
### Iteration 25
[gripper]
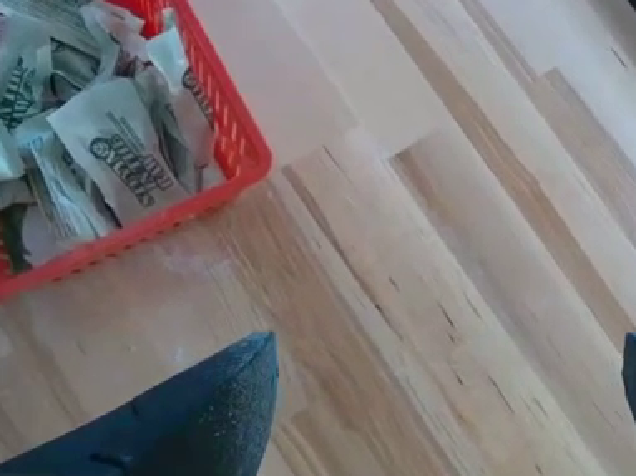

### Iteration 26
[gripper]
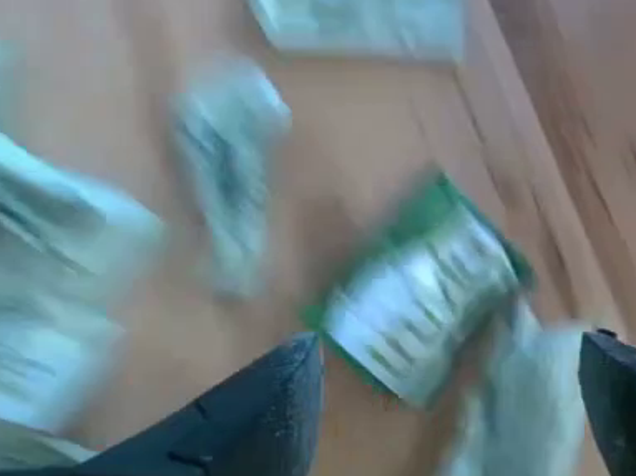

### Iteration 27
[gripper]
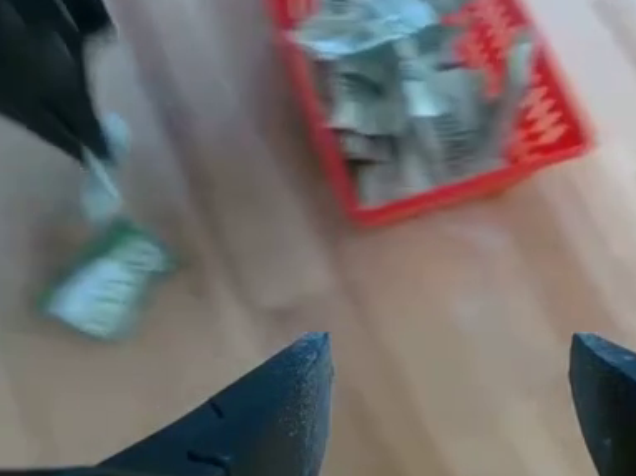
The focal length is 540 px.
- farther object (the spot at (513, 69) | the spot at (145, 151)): the spot at (145, 151)
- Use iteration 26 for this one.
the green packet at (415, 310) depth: 4.9 in
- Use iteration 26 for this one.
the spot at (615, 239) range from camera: 5.0 in
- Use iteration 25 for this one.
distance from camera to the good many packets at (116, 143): 8.8 in
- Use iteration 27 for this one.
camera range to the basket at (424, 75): 9.5 in
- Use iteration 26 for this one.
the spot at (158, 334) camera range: 5.4 in
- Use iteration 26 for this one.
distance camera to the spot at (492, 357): 4.9 in
